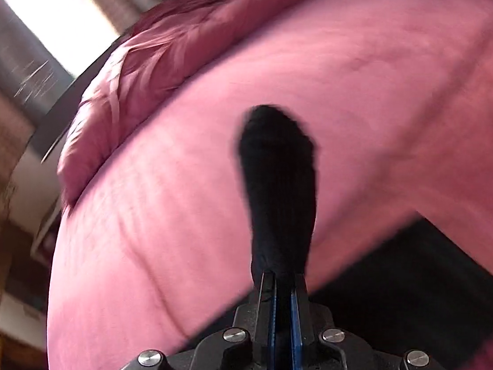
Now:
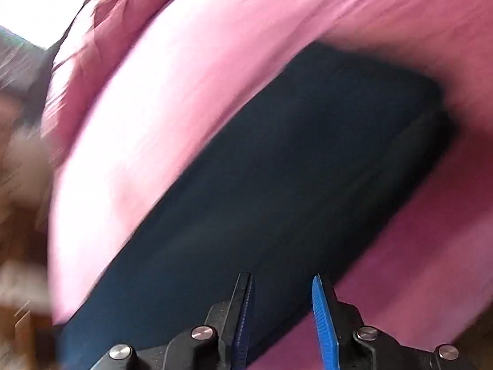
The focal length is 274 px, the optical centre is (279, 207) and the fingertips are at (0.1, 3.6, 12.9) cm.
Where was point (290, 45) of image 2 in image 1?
[378, 193]
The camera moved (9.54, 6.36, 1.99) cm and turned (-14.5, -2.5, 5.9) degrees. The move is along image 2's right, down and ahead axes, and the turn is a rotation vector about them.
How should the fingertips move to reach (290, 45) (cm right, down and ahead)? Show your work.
Match in image 1: (378, 193)
Lens distortion: large, but it mostly cancels out here
Corrected for the turn = (378, 193) rotated by (14.5, 2.5, -5.9) degrees = (392, 108)
Shift in x = 392 - 290 = 102 px
Pixels from centre = 392 - 279 = 113 px
Depth = (focal length * move right - pixels from centre * move ahead) / shift = (274 * 9.54 - 113 * 1.99) / 102 = (2613.96 - 224.87) / 102 = 2389.09 / 102 = 23.4 cm
Right of the camera ~ 1.0 cm
Down from the camera ~ -15.9 cm
From the fingertips = (right, down, depth) - fingertips = (1.0, -15.9, 23.4) - (0.1, 3.6, 12.9) = (0.9, -19.5, 10.5) cm
Between the fingers? no
